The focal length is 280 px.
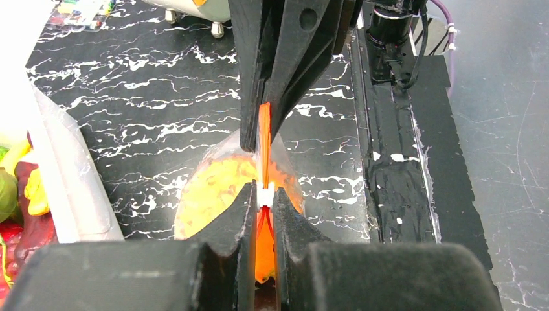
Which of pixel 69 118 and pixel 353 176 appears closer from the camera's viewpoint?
pixel 353 176

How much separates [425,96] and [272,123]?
0.369m

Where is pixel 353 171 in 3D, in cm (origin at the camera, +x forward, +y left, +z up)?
(39.7, -11.9, -1.9)

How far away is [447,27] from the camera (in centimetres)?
47.0

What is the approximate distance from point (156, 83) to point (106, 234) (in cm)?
29.7

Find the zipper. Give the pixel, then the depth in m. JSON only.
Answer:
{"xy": [264, 139], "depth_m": 0.147}

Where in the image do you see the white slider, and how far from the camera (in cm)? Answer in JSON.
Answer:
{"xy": [263, 195], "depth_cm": 14.3}

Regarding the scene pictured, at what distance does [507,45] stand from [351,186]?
1.140ft

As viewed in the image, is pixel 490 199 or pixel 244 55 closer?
pixel 244 55

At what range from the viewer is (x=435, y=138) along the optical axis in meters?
0.396

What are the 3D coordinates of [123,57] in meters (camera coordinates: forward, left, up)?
(0.578, 0.303, 0.210)

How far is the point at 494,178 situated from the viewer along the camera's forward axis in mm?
362

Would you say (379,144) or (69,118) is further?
(69,118)

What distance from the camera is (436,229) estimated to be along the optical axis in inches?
13.70

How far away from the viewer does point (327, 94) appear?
0.458 meters

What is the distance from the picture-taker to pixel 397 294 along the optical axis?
30 millimetres

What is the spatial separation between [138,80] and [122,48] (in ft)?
0.363

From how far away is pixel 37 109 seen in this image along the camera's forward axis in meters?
0.355

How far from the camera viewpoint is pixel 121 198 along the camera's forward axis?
1.446 ft
